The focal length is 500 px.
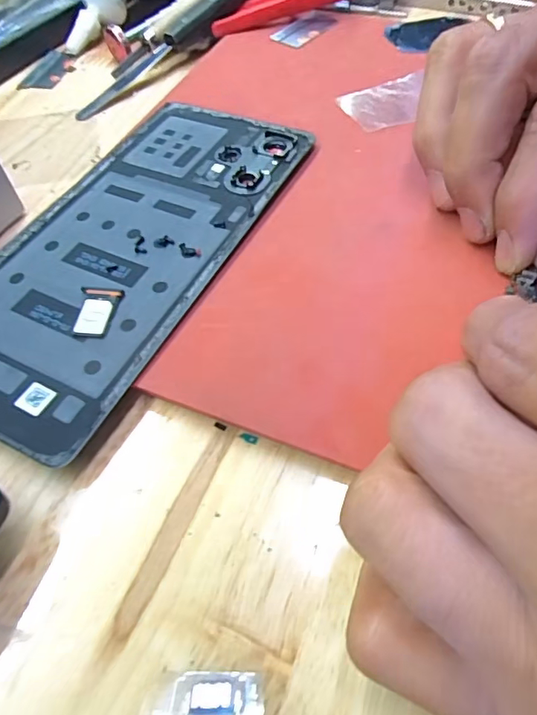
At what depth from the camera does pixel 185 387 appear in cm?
13.9

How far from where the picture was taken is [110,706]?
103 millimetres

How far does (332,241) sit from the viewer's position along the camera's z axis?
0.565 feet

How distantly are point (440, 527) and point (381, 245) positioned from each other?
0.356 feet

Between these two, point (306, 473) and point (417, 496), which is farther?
point (306, 473)

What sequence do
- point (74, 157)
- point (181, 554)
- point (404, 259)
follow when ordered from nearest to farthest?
point (181, 554) < point (404, 259) < point (74, 157)

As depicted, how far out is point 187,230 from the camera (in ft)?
0.571

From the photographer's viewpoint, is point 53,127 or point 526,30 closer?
point 526,30

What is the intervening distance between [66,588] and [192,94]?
0.684 ft

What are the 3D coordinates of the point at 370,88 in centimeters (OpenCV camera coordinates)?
(4.7, -12.3, 22.8)

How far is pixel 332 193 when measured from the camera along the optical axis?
0.187 meters

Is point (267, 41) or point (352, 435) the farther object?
point (267, 41)

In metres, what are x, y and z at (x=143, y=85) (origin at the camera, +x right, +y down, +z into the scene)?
(-0.063, -0.136, 0.250)

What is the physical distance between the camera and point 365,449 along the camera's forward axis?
5.01 inches

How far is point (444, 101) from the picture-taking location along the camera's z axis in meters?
0.163

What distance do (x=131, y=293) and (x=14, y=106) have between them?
0.159m

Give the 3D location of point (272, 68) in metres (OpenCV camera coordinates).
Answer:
(0.002, -0.141, 0.243)

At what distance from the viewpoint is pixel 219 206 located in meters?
0.180

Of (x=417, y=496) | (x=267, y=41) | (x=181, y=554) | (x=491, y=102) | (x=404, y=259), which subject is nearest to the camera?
(x=417, y=496)

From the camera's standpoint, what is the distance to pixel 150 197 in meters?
0.186

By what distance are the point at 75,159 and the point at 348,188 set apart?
0.396 feet

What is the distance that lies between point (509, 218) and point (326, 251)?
5.6cm
